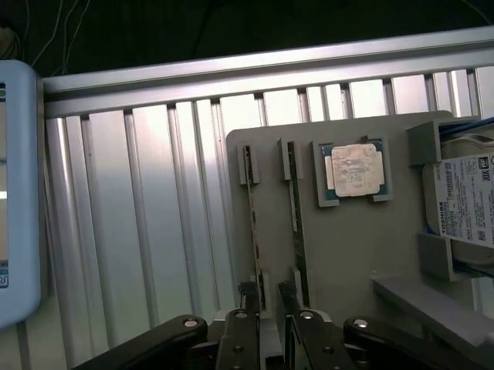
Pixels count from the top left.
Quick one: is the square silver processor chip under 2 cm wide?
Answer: No.
